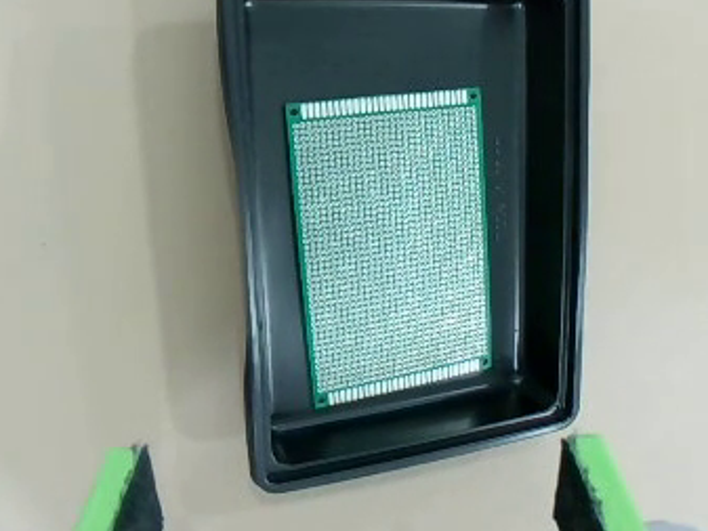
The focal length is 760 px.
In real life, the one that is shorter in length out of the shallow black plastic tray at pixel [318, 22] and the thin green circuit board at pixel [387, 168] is the thin green circuit board.
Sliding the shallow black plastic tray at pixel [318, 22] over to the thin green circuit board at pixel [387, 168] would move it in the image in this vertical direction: down.
